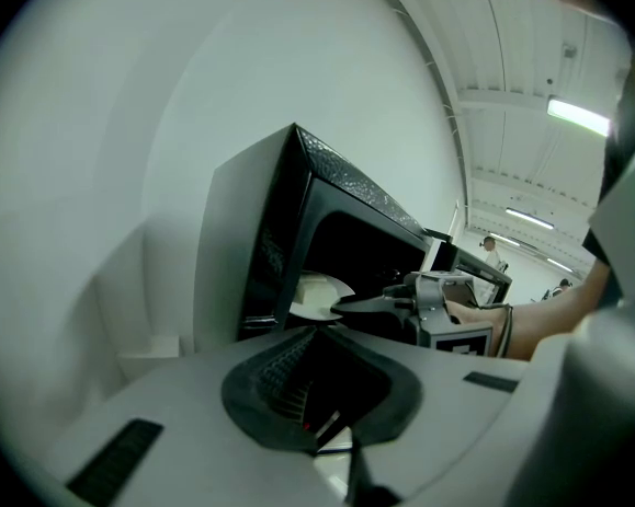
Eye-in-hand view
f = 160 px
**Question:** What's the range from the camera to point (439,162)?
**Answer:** It's about 54.0 inches away.

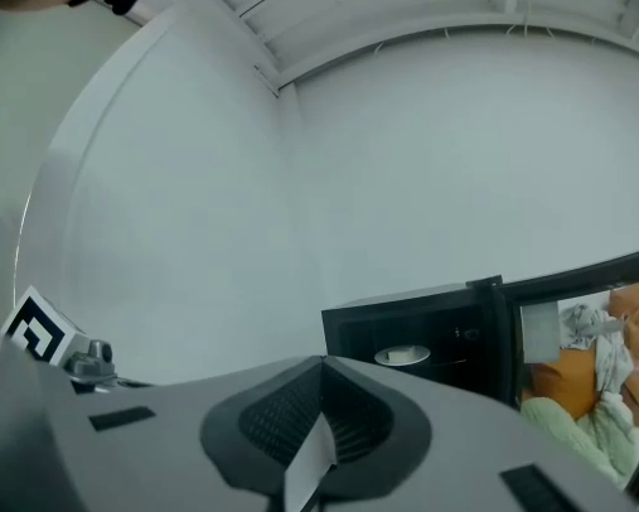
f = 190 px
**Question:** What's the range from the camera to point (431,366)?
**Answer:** It's about 14.7 inches away.

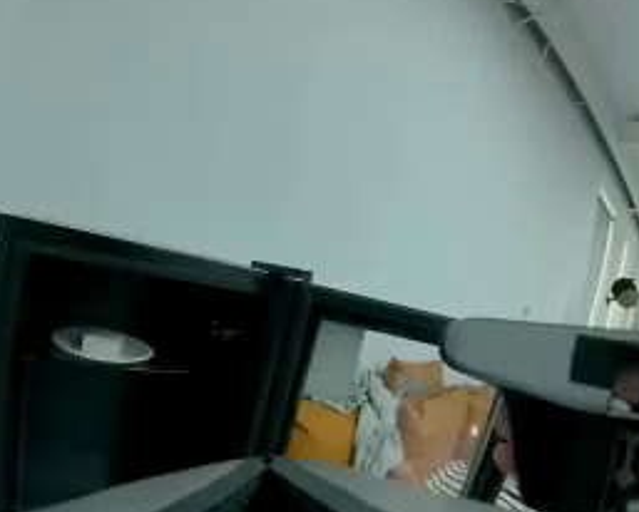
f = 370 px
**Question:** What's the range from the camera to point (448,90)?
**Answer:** It's about 57.3 inches away.

